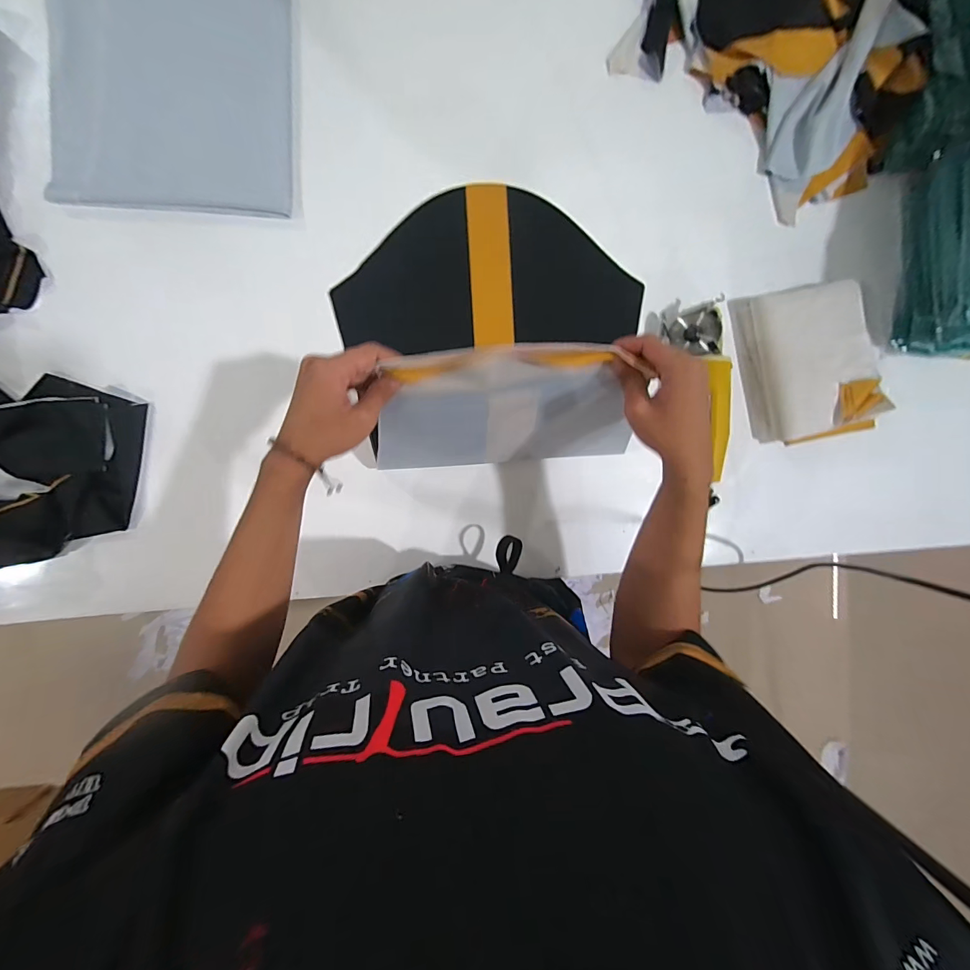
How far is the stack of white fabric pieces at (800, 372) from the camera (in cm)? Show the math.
Endpoints: (794, 287), (826, 436)
Physical size ≈ 21.8 cm
Size in the image = √((826 - 794)² + (436 - 287)²) = 152 px
Focal length ≈ 410 px
Distance from the camera = focal length · physical size / size in the image = 410 · 21.8 / 152 = 58.8 cm
